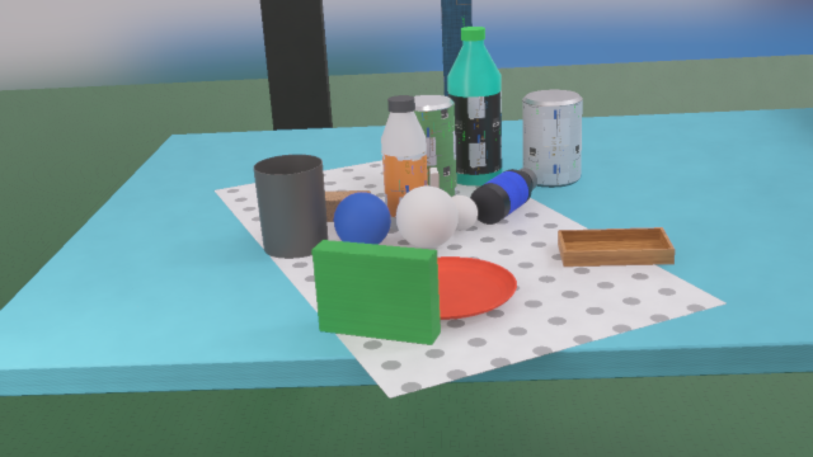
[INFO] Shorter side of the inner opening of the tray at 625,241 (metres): 0.05 m
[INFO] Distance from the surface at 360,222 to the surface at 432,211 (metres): 0.08 m
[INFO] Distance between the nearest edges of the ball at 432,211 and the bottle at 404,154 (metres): 0.02 m
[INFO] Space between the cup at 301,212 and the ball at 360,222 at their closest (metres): 0.01 m
